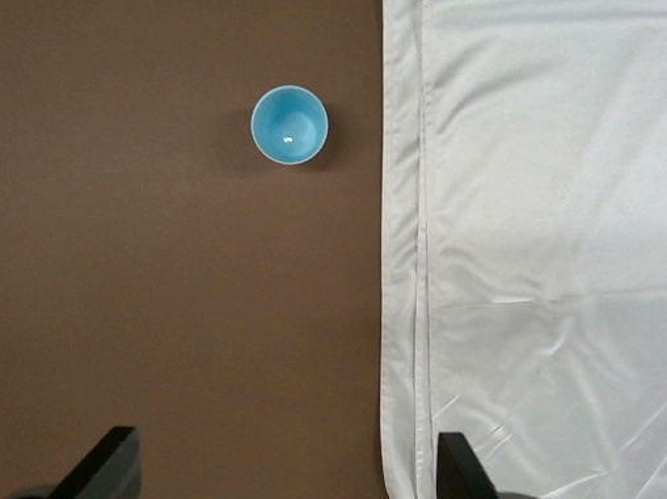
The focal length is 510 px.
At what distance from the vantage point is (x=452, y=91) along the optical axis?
1.918ft

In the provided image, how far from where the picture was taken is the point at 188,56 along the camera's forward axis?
574 millimetres

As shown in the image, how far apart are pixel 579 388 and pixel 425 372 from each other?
0.636 ft

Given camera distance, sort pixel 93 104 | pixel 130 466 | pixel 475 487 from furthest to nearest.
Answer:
1. pixel 93 104
2. pixel 130 466
3. pixel 475 487

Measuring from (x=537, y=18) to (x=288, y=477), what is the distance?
2.025 ft

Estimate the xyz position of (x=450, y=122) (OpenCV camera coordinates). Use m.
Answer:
(0.133, -0.145, 0.588)

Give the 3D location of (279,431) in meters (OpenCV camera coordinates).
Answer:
(-0.067, 0.226, 0.622)

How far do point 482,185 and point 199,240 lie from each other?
337 mm

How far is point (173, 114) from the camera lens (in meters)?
0.579

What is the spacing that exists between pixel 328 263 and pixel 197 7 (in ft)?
1.066

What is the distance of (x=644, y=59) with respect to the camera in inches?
23.12

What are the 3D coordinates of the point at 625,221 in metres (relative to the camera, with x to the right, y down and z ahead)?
(0.345, -0.032, 0.606)

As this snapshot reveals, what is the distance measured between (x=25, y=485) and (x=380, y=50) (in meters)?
0.686

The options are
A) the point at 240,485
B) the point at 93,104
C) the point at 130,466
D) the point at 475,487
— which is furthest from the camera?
the point at 240,485

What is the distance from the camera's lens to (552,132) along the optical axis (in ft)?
1.946

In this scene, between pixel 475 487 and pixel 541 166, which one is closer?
pixel 475 487

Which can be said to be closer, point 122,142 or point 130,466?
point 130,466

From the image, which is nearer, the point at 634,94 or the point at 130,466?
the point at 130,466

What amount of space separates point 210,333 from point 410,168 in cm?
30.8

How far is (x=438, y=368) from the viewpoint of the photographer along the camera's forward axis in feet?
2.023

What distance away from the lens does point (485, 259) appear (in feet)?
1.986

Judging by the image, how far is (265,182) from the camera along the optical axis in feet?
1.938

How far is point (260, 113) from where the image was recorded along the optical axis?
524 mm
